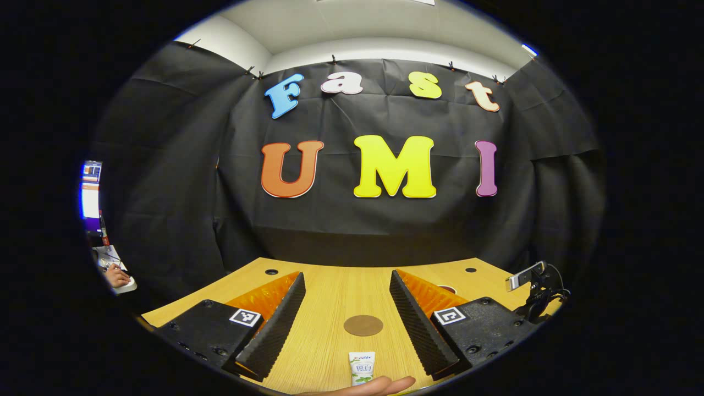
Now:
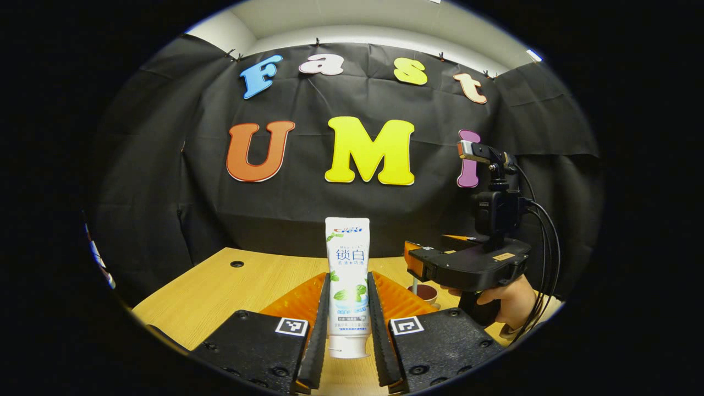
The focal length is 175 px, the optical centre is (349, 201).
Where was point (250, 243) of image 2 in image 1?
[284, 254]
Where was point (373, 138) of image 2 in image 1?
[396, 155]
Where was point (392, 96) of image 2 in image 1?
[410, 112]
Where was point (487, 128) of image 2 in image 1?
[502, 136]
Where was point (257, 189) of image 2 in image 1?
[291, 204]
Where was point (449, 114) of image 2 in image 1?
[465, 126]
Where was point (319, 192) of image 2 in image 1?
[349, 206]
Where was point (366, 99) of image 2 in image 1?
[386, 117]
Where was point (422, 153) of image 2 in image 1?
[442, 166]
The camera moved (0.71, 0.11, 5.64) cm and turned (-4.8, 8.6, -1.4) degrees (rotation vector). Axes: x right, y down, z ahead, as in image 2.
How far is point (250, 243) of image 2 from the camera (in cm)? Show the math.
Same point in image 1: (284, 254)
Lens distortion: too large to triangulate
Depth by eye ≈ 60.5 cm
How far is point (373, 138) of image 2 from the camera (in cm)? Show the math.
Same point in image 1: (396, 155)
Lens distortion: too large to triangulate
Depth by eye ≈ 62.6 cm
